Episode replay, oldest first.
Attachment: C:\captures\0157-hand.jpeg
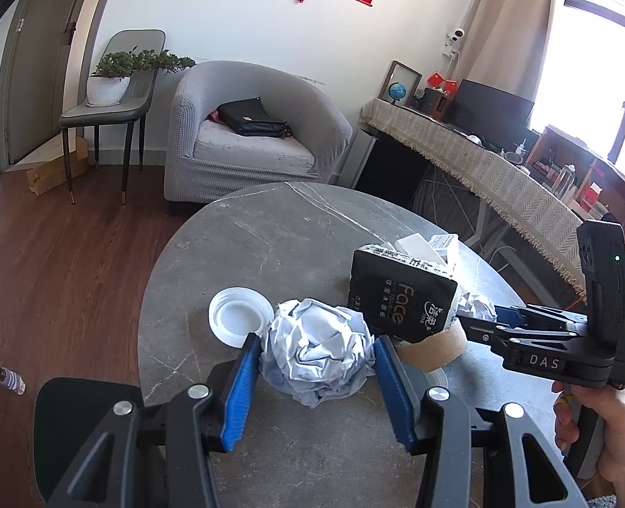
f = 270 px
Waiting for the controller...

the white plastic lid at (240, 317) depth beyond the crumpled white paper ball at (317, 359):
2.4 in
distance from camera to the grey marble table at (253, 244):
9.1 in
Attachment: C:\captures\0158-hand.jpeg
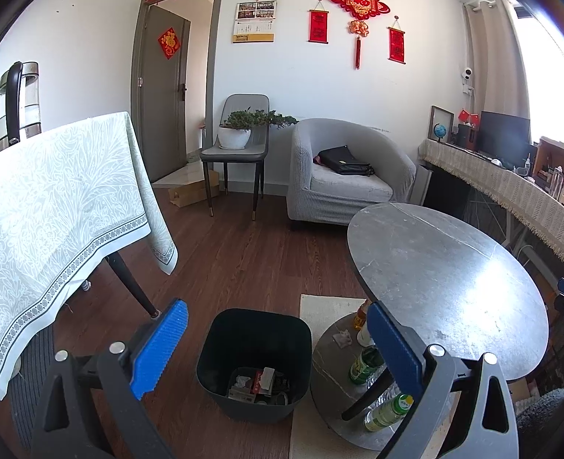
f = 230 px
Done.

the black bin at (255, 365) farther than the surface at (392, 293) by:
14.4 in
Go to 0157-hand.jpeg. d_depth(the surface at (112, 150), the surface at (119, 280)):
18.9 in
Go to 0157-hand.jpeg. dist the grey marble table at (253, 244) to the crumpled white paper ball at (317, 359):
5.9 in
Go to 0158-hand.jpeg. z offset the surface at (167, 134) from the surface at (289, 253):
39.7 in
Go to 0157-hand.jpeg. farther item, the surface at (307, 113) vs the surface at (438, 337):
The surface at (307, 113)
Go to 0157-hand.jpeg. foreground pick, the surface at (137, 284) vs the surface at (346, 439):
The surface at (346, 439)
